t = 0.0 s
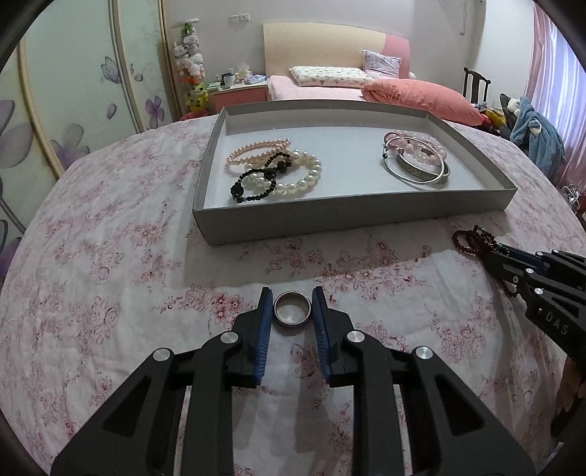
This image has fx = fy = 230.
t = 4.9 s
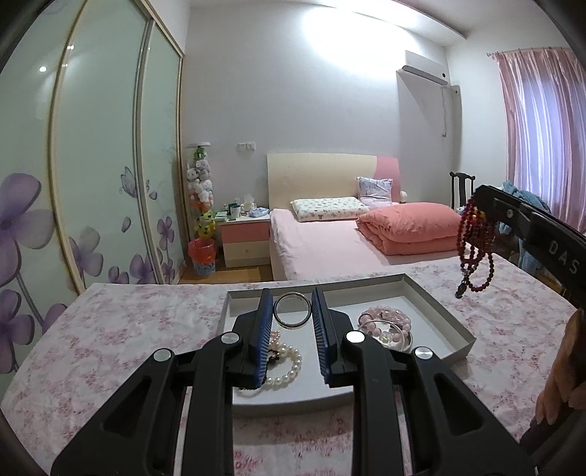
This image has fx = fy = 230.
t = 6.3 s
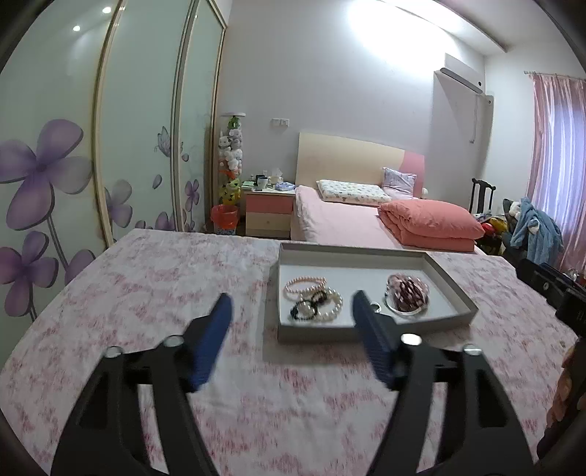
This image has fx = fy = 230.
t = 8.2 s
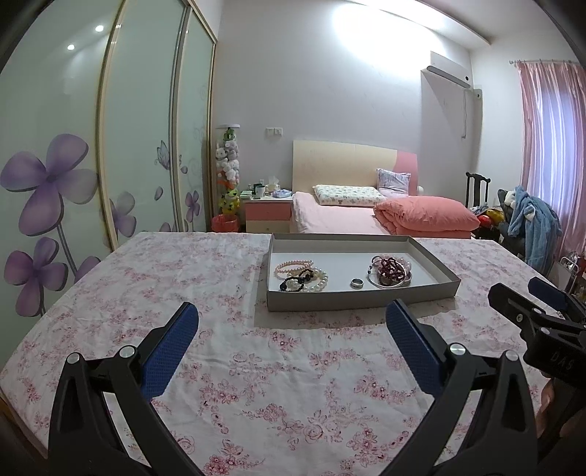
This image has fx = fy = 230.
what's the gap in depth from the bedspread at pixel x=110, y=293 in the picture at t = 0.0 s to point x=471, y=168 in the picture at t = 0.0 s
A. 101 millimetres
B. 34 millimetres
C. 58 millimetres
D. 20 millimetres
A
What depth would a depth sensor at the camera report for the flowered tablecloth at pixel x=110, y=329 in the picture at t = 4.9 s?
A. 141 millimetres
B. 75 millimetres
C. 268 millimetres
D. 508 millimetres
C
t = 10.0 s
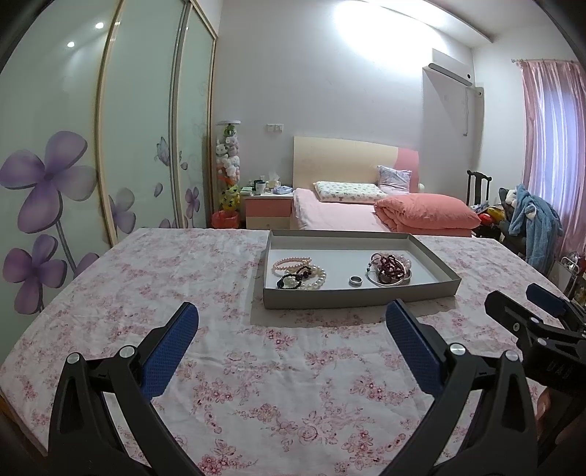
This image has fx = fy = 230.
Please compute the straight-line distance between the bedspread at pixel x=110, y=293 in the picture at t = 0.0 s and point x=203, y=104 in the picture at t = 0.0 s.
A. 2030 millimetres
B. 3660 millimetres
A
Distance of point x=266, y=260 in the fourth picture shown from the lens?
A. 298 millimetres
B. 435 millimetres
B
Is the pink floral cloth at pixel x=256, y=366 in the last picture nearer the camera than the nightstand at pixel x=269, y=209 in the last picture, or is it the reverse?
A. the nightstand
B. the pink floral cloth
B
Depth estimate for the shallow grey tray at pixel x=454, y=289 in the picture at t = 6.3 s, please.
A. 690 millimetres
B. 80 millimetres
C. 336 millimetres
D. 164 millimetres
C
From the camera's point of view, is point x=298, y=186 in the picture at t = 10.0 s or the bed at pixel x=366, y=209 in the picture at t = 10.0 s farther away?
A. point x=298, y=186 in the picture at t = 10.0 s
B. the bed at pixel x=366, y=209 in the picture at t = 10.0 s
A
